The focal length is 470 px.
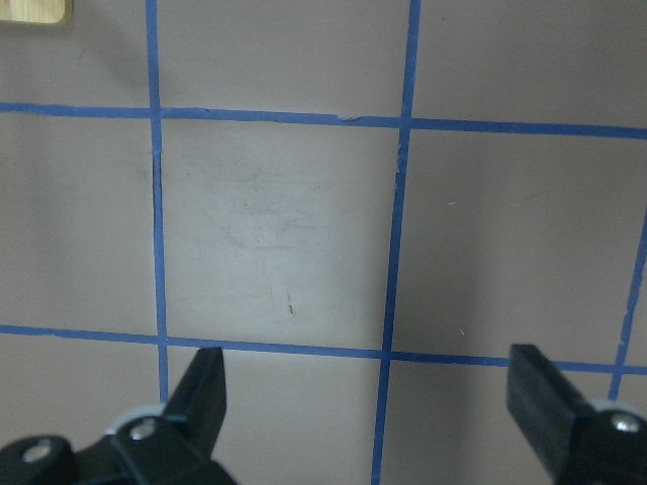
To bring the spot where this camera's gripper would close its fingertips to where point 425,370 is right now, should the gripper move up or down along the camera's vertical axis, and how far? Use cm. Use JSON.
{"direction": "down", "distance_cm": 9.7}

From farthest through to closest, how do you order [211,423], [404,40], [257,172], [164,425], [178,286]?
[178,286]
[257,172]
[404,40]
[211,423]
[164,425]

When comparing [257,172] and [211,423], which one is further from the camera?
[257,172]

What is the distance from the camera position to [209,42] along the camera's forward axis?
436mm

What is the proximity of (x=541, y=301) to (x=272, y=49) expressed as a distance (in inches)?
14.09

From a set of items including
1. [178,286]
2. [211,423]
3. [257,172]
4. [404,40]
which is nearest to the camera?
[211,423]

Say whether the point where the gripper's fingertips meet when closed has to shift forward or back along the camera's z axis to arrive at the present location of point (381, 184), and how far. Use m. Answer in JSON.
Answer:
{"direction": "forward", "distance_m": 0.298}

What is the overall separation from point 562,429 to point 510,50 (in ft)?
1.300

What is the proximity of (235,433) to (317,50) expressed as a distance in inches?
16.22

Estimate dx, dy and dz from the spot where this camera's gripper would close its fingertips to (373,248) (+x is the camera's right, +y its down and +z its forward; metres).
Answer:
(0.030, -0.032, 0.312)

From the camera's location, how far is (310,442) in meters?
0.524

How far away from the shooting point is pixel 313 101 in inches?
17.44

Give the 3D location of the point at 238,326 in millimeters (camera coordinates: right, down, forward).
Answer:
(-98, 90, 497)

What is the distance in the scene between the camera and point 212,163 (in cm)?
46.0

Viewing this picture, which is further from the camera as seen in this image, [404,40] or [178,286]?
[178,286]

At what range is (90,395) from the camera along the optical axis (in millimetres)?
524

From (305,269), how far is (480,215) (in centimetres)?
18.0

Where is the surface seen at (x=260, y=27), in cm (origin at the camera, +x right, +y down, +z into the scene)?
(-6.5, -19.5, 43.1)

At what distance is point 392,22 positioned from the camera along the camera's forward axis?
1.392 feet

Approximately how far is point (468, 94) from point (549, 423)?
0.373 meters

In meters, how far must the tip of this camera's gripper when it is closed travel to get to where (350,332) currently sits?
0.338

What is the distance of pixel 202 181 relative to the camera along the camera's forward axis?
465 millimetres

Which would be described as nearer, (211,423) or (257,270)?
(211,423)

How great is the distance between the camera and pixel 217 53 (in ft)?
1.436

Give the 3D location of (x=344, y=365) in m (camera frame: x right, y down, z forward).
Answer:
(0.013, 0.131, 0.501)

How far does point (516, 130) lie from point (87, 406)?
0.537 m

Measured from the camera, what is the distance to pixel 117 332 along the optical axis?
0.506m
